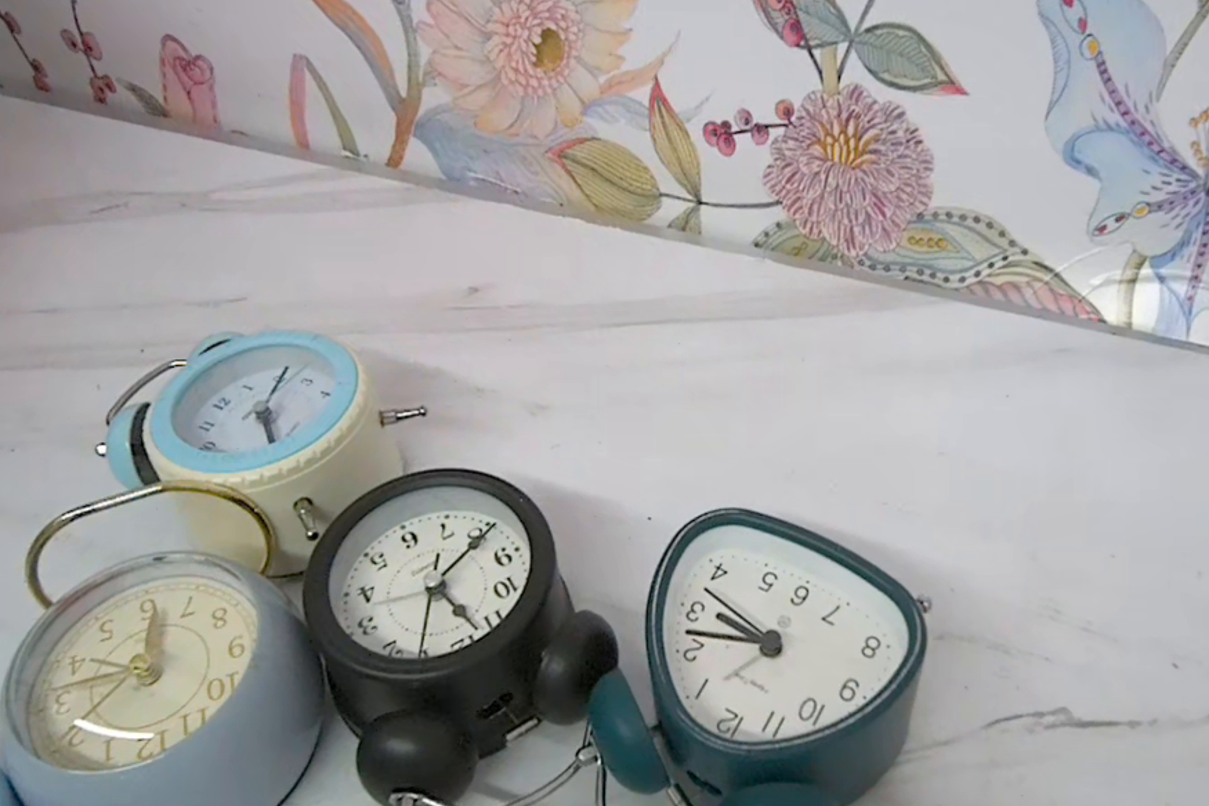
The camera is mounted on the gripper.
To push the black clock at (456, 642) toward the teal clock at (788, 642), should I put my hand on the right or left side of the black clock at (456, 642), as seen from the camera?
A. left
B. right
A. left
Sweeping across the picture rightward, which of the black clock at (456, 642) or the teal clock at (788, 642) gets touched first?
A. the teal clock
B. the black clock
B. the black clock
